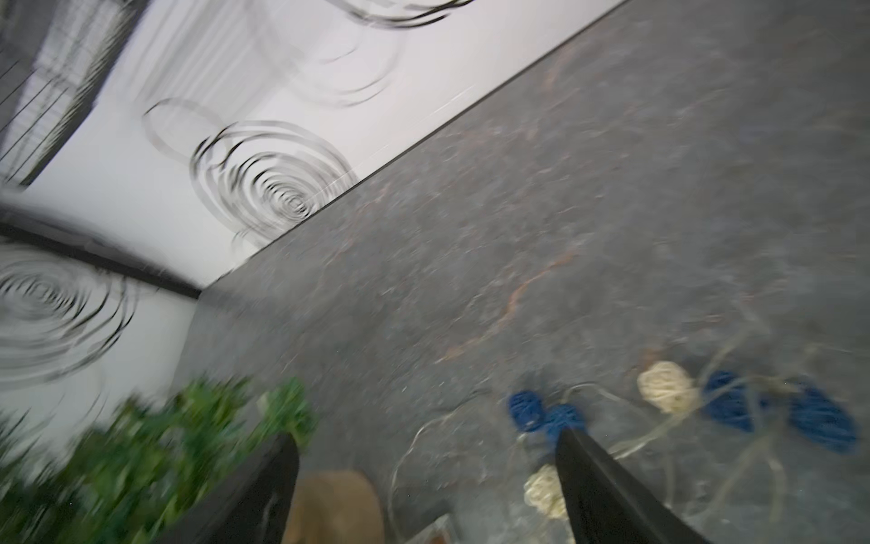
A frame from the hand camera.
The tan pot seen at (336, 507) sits 0.236 metres from the gripper's fingertips.
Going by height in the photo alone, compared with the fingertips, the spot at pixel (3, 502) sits lower.
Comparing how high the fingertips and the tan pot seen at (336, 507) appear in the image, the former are higher.
